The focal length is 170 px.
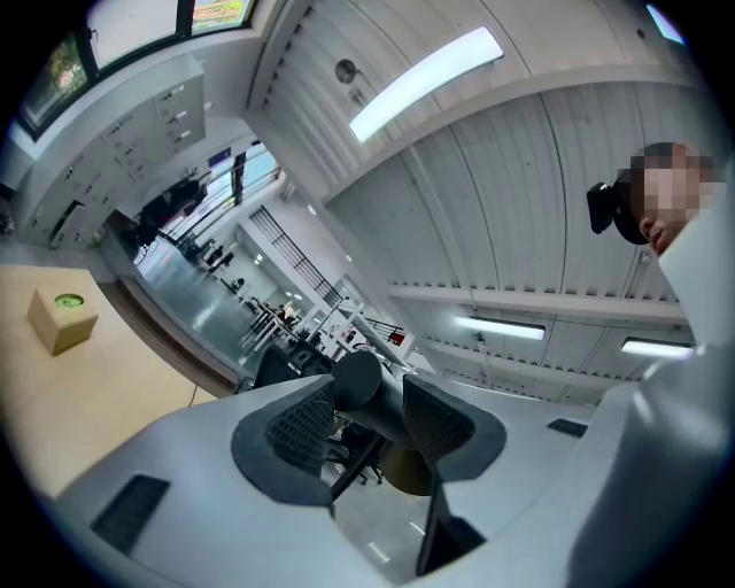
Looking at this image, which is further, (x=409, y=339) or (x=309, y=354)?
(x=409, y=339)

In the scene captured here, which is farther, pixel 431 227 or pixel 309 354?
pixel 431 227

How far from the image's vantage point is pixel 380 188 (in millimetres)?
1822

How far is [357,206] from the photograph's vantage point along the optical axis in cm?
222.2

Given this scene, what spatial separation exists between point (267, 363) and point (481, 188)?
2050 millimetres

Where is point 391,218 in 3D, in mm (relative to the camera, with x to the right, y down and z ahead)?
(272, -917, 2085)

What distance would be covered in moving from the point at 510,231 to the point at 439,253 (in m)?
0.87

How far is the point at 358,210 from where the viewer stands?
2291 mm

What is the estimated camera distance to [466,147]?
1.02 meters

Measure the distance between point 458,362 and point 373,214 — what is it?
4067mm

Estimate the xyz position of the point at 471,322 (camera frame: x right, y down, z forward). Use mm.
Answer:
(1331, 403, 2062)

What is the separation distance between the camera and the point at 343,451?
6.396ft

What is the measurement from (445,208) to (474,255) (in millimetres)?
630

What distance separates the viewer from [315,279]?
611.5 cm

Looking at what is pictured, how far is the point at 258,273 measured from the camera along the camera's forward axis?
227.36 inches

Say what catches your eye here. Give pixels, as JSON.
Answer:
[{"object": "box", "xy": [64, 317]}]

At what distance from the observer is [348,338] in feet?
8.22

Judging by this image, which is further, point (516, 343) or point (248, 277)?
point (248, 277)
